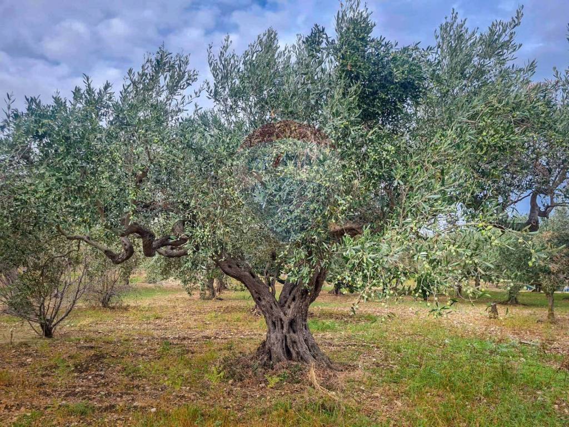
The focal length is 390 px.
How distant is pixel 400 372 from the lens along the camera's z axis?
507 inches

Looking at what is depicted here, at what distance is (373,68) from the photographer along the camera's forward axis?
10836mm

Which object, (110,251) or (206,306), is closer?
(110,251)

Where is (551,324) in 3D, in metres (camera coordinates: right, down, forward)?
(17.38, 7.25, 25.38)

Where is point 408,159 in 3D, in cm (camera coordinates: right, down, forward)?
(307, -133, 963)

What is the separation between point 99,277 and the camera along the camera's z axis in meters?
26.9

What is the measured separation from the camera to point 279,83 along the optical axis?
11.8m

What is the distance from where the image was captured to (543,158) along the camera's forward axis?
1184cm

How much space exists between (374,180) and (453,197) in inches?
74.9

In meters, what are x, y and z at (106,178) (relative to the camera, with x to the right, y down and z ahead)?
(-4.59, -0.90, 10.07)

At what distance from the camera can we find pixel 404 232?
860 cm

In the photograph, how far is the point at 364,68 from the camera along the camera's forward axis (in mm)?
10719

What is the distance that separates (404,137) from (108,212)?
28.3 feet

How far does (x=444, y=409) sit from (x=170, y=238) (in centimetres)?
864

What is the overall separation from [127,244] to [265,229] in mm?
4677

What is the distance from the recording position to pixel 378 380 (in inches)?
477

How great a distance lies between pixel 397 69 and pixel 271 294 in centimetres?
839

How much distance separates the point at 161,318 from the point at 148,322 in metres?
1.76

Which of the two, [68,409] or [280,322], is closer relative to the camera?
[68,409]

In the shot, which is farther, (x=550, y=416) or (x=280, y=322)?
(x=280, y=322)

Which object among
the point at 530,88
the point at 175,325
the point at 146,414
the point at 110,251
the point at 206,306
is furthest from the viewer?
the point at 206,306

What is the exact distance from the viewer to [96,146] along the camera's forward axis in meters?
10.2

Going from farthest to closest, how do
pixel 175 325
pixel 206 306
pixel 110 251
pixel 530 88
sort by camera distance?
pixel 206 306 > pixel 175 325 > pixel 110 251 > pixel 530 88
